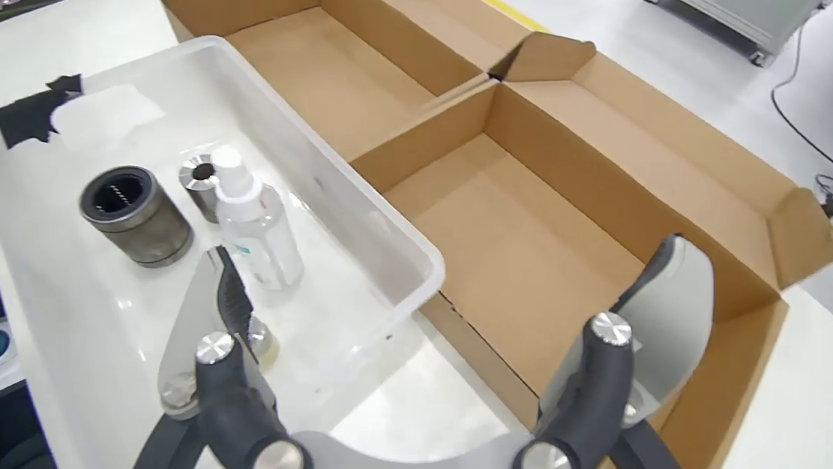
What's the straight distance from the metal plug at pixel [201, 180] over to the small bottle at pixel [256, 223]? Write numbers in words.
One hundred ten millimetres

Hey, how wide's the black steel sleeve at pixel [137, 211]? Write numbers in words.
Fifty-one millimetres

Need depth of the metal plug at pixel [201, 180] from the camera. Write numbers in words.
Two hundred eighty-six millimetres

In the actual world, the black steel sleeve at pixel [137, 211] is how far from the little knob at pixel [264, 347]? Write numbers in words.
One hundred twenty-seven millimetres

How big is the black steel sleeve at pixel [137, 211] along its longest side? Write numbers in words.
Eighty-three millimetres

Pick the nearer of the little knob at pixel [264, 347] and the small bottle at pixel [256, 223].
The small bottle

